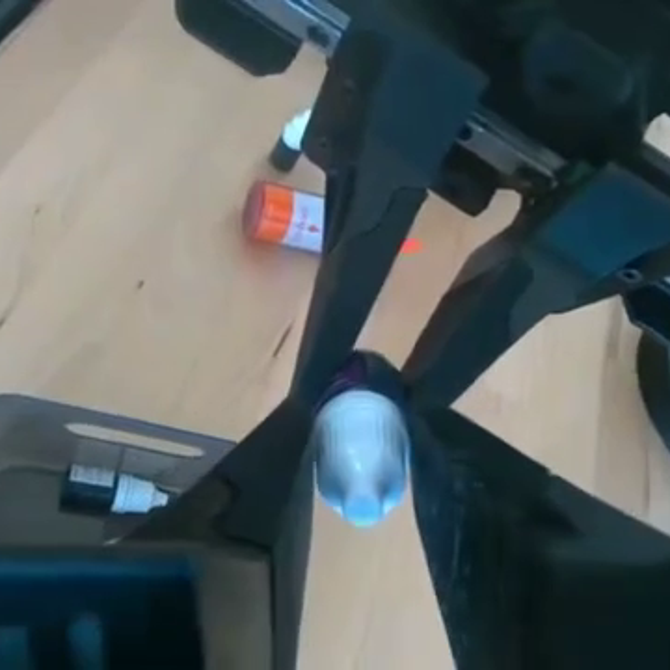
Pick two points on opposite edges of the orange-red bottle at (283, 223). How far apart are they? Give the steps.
Real size ≈ 3.4 cm
Endpoints: (279, 243), (291, 189)
Size in the image = √((291 - 279)² + (243 - 189)²) = 55 px
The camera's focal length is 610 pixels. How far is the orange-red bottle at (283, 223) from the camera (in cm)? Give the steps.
Depth = focal length · real size / size in the image = 610 · 3.4 / 55 = 37.7 cm
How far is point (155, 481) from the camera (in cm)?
28.8
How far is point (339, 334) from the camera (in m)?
0.133
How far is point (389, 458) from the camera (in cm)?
10.0
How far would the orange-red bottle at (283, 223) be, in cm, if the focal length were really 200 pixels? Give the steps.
Depth = focal length · real size / size in the image = 200 · 3.4 / 55 = 12.4 cm
